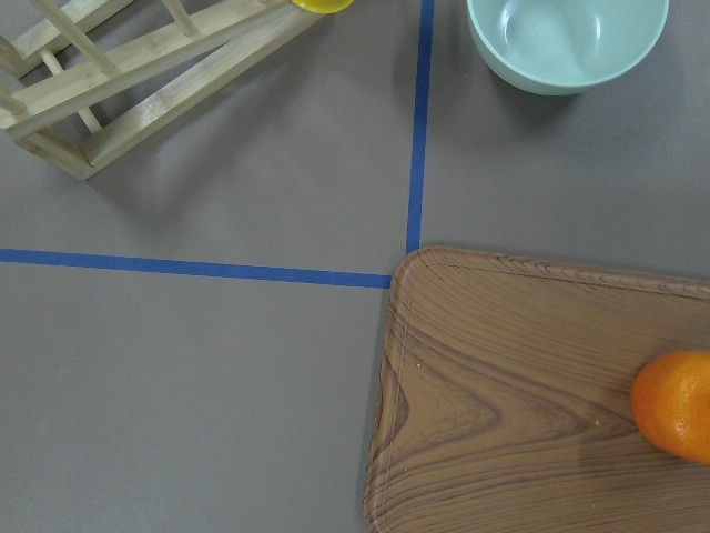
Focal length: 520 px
depth check: the spot at pixel column 498, row 321 vs the orange at column 677, row 405, which is farther
Reply in plain English. When the spot at pixel column 498, row 321 and the orange at column 677, row 405 are compared by camera distance, the farther is the spot at pixel column 498, row 321.
What's the depth to the spot at pixel column 246, row 176? Reply in plain English. From the viewpoint of this photo, the spot at pixel column 246, row 176 is 39.2 cm away.
Say whether the spot at pixel column 692, row 98 is located less than 20 cm from the camera that shot this. Write 1 for yes and 0 for no. 0
Compute the norm of the vector from the spot at pixel column 692, row 98 to the orange at column 677, row 405. Reply in plain English. In the real scene, the spot at pixel column 692, row 98 and the orange at column 677, row 405 are separated by 23.6 cm, point to point.
The spot at pixel column 565, row 459 is how far from the camera? Reply in plain English. The spot at pixel column 565, row 459 is at a depth of 35.2 cm.
